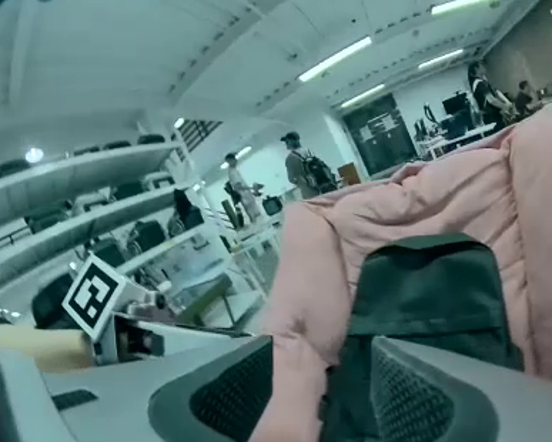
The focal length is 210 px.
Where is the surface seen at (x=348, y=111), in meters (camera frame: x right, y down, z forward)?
(1.753, -2.822, 4.954)

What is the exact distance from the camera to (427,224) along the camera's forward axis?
12.49 inches

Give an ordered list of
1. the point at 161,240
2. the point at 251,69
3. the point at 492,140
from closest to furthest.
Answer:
1. the point at 492,140
2. the point at 161,240
3. the point at 251,69

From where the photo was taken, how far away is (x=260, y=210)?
11.472 ft

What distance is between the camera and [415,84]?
166.38 inches

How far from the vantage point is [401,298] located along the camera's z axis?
228mm

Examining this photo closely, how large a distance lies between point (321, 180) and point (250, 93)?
7.629 feet

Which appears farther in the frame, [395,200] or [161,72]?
[161,72]

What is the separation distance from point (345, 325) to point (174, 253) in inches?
79.54

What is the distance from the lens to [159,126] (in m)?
2.596

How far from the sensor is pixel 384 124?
179.13 inches

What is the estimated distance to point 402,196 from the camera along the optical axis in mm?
356

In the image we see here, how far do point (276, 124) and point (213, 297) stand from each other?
4.455 metres

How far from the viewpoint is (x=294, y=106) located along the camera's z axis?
453.9cm

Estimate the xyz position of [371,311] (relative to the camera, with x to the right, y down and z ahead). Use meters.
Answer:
(0.126, 0.124, 0.256)

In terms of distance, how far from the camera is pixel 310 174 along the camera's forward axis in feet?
8.904

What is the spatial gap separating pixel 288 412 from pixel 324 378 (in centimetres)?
10.0

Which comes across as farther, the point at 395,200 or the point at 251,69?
the point at 251,69

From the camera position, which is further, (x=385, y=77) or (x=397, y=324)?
(x=385, y=77)

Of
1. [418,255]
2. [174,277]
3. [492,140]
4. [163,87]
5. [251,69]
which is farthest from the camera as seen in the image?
[251,69]

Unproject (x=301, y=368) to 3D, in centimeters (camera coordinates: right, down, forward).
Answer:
(4.0, 29.2, 37.0)

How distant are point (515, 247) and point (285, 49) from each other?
12.045 feet

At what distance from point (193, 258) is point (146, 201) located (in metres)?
0.690
